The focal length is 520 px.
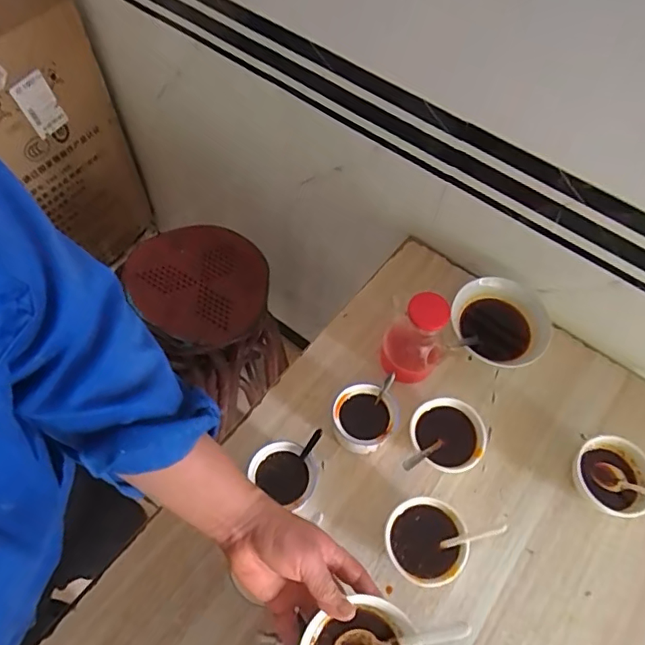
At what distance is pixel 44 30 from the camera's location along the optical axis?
1.04 meters

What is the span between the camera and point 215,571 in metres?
0.64

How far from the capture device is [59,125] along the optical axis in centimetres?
116.2

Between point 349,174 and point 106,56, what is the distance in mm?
660

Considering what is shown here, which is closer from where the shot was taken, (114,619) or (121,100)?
(114,619)

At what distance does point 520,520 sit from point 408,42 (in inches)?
24.32

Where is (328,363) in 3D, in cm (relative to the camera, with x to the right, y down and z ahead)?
(0.9, 6.3, 79.2)

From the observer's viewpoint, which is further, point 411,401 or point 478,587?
point 411,401

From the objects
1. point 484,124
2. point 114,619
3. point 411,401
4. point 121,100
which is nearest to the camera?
point 114,619

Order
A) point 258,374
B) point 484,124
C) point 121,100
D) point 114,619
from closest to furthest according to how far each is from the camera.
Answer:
point 114,619 → point 484,124 → point 258,374 → point 121,100

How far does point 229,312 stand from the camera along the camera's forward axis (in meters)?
0.99

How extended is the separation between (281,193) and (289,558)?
0.83m

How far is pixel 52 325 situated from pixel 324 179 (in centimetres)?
68.9

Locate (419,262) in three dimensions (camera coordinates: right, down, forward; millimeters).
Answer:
(161, -100, 871)

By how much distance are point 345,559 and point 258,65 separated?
74.5 centimetres

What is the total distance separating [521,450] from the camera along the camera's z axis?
0.73 m

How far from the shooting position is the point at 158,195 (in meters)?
1.51

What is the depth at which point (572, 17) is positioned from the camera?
1.372ft

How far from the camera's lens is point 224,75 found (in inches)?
37.03

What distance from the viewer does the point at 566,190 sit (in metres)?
0.66

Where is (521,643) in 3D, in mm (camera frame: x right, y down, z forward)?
(235, 379, 619)

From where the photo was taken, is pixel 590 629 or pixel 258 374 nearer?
pixel 590 629

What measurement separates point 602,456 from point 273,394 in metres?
0.45
